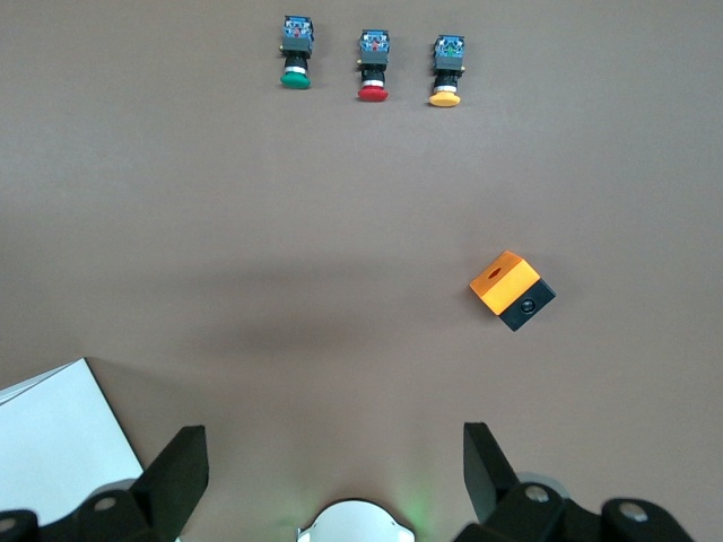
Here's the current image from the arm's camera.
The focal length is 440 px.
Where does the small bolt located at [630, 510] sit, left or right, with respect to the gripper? Looks like right.
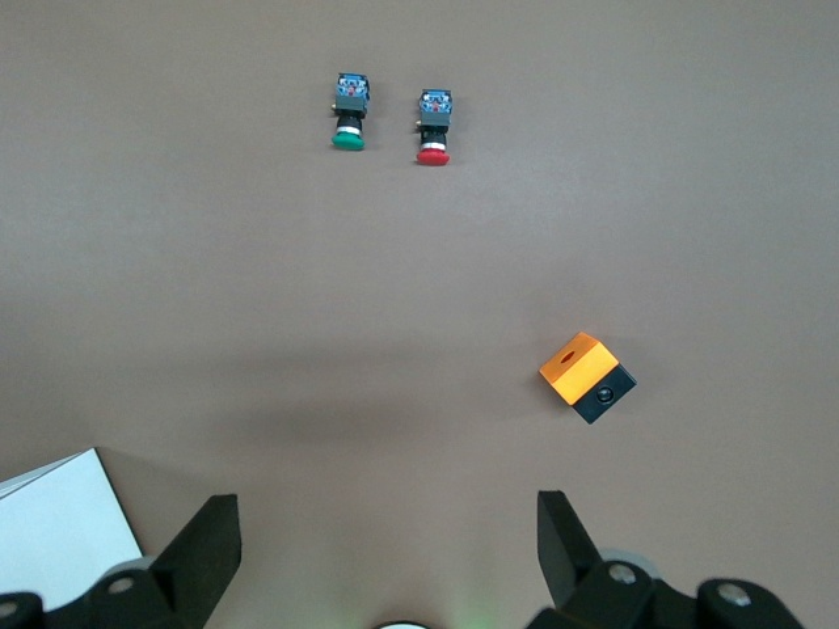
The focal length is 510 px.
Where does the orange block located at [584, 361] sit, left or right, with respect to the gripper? Looks like right.
